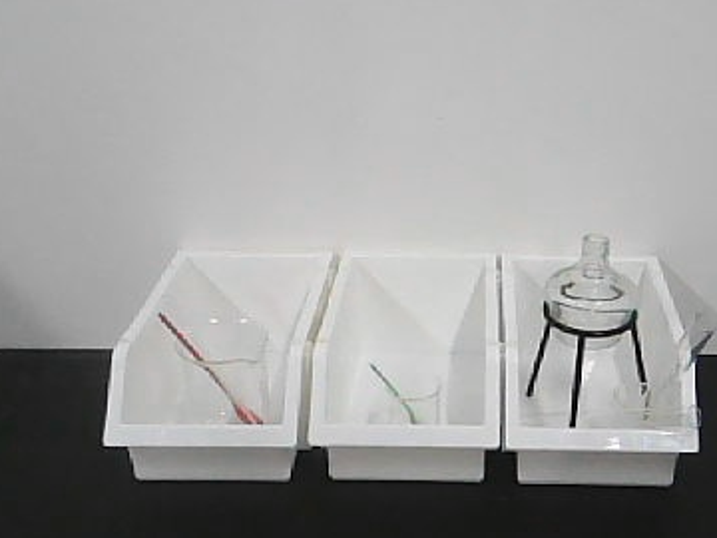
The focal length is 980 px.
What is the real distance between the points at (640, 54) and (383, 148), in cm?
25.3
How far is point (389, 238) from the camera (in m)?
0.965
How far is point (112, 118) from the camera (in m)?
0.922
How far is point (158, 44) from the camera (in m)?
0.892
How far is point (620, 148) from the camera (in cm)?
92.0
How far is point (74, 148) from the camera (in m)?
0.937
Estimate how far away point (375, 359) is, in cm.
99.8
